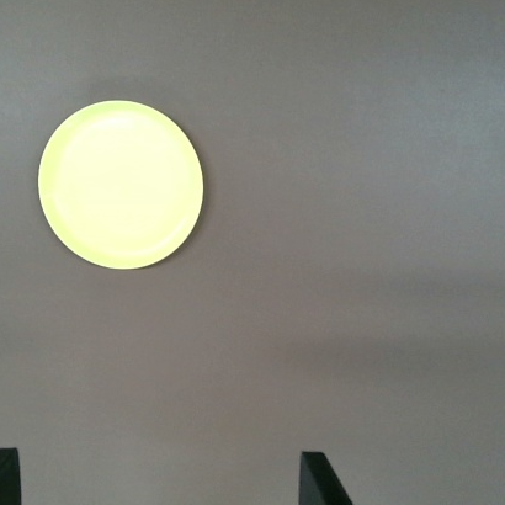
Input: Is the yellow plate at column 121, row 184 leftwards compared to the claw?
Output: yes
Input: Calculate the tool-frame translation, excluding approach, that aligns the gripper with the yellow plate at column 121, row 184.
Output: 0.071 m to the left, 0.136 m up
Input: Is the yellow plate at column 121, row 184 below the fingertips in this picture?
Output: no
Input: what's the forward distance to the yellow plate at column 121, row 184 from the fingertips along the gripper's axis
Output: 0.399 m
